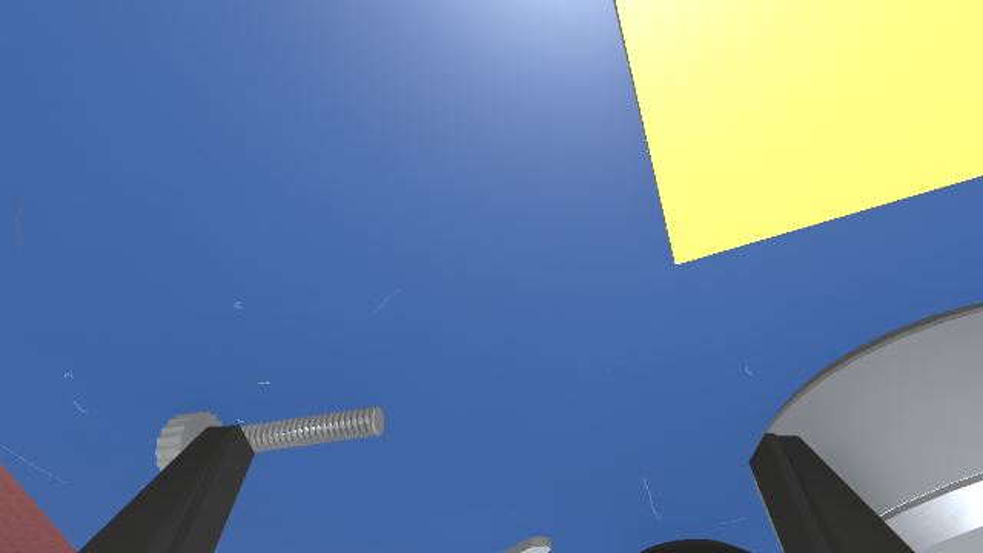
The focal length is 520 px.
required lateral move for the surface at <860, 272>: Right.
lateral move to align with the bolt: 1.8 inches left.
the surface at <920, 280> side-to-side offset relative to the gripper: 2.9 inches right.
finger-to-surface at <433, 446> gap: 1.2 inches.
gripper advance to level with the surface at <860, 272>: 0.6 inches.
